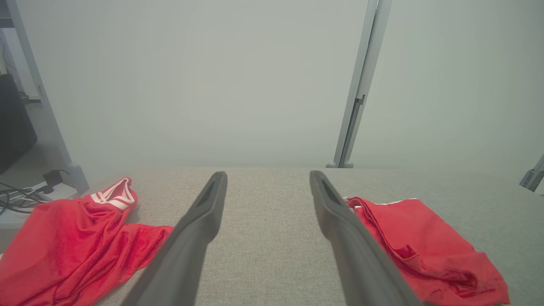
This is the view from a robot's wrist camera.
(1) How far do you reckon the crumpled garment @ (81, 246) is from the power strip @ (63, 193)? Use cm. Reply in plain English.
Solution: 102.6 cm
(2) camera to the spot at (348, 232) distance pls
Use cm. Reply in plain English.
Solution: I'd say 7.0 cm.
(3) Can you tell me whether the spot at (373, 164) or the spot at (379, 15) is closer to the camera? Reply in plain English.
Solution: The spot at (379, 15), it seems.
